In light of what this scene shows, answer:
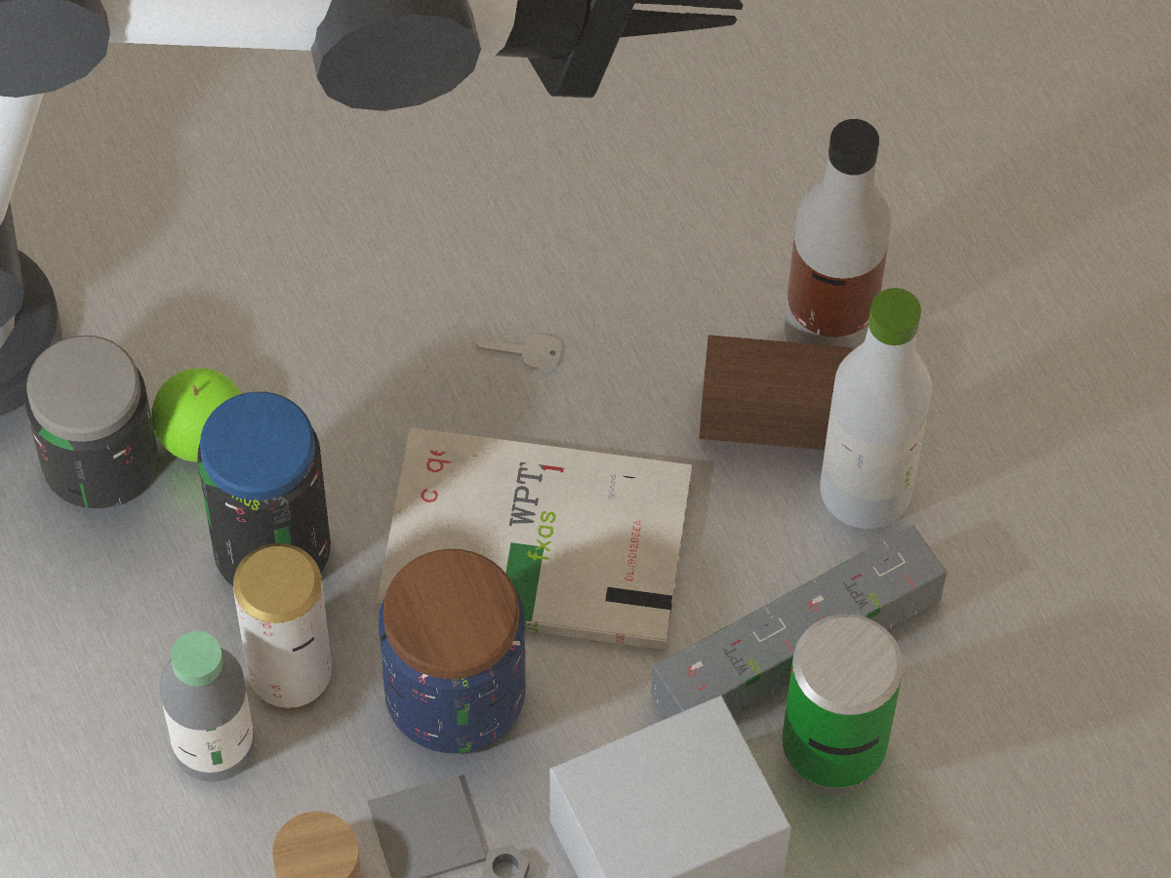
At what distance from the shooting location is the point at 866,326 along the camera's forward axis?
2.445 metres

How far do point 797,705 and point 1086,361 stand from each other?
0.366 metres

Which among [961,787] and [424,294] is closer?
[961,787]

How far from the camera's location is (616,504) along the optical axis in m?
2.411

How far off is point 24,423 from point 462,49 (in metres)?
0.456

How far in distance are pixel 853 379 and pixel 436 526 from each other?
29.7cm

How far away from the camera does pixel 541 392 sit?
2.464 m

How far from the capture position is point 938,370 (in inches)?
97.44

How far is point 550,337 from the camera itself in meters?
2.480

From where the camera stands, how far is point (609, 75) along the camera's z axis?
8.469 ft

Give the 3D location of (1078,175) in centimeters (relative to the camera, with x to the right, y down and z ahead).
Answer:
(33.5, -17.9, 254.7)

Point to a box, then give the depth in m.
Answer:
(670, 804), 2.239 m

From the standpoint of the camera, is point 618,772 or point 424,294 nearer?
point 618,772

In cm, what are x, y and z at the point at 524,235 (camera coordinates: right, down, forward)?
(-4.1, -13.7, 252.0)

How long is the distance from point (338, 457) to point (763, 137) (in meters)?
0.376

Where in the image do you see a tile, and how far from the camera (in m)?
(426,829), 2.314 m

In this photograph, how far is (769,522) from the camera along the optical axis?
242.1 cm

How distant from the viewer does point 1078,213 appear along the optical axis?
253.3cm
